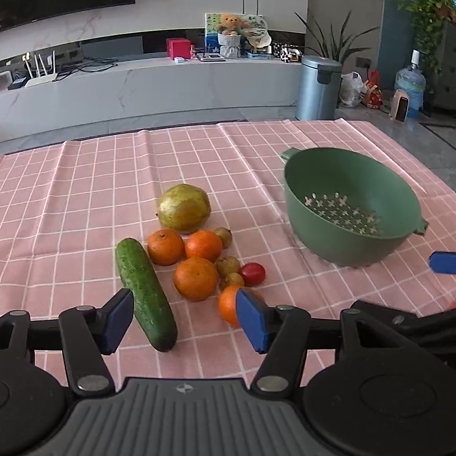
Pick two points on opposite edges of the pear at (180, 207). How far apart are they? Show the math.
Actual size ≈ 6.7 cm
Endpoints: (158, 199), (208, 217)
Size in pixels = sqrt((208 - 158)^2 + (217 - 199)^2) = 53 px
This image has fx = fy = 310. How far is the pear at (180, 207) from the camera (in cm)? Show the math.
Distance = focal length * actual size / size in pixels = 310 * 6.7 / 53 = 39.2 cm
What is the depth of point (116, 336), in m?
0.107
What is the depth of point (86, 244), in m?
0.388
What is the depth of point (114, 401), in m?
0.054
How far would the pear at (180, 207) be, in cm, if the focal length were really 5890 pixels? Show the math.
Distance = focal length * actual size / size in pixels = 5890 * 6.7 / 53 = 744.6 cm
